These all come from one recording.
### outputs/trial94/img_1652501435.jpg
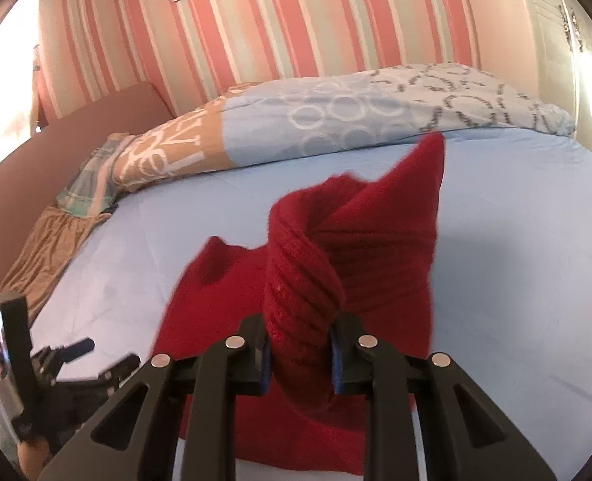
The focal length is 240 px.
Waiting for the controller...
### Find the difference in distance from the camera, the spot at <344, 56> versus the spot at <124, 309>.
78.4 centimetres

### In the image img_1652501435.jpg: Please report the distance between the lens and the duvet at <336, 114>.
52.7 centimetres

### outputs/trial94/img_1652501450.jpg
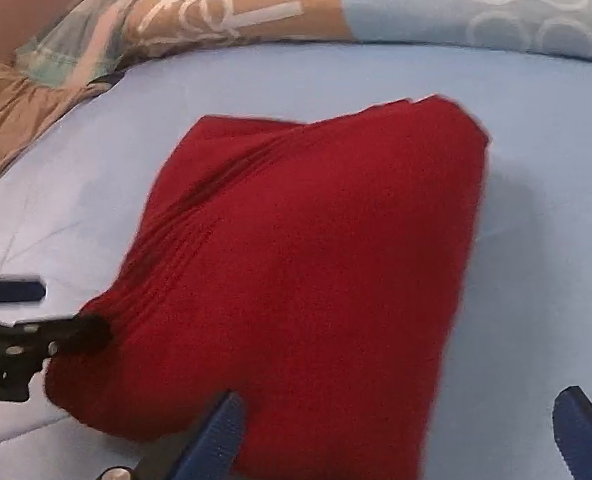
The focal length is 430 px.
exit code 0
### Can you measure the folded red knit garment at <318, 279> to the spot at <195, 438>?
9.6 centimetres

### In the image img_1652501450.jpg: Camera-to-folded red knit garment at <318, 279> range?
17.6 centimetres

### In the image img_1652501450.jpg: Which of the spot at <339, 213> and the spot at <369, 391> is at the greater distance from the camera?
the spot at <339, 213>

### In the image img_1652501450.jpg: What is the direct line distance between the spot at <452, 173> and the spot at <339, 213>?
7.2 centimetres

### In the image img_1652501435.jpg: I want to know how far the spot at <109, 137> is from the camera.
93.6 centimetres

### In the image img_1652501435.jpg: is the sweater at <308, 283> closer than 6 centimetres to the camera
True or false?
false

